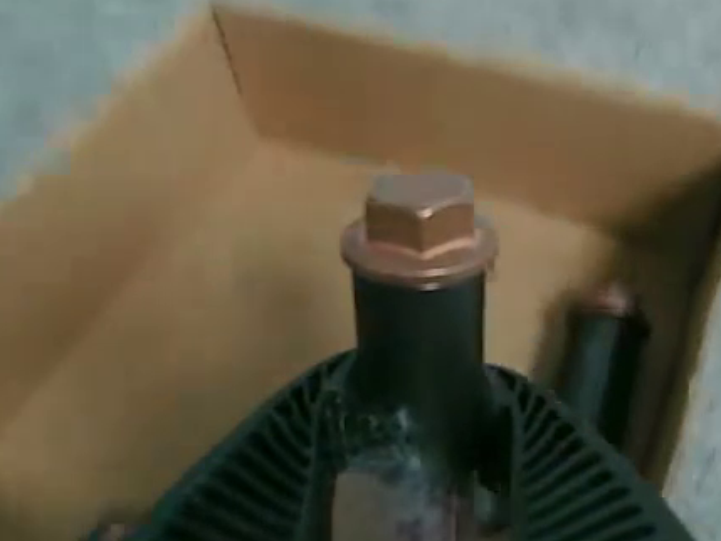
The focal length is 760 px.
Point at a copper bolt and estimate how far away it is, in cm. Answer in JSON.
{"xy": [422, 237], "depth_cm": 9.0}
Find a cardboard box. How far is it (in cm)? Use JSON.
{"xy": [131, 303], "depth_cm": 21.0}
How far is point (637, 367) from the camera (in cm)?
18.0
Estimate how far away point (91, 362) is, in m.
0.199
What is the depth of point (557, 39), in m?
0.278
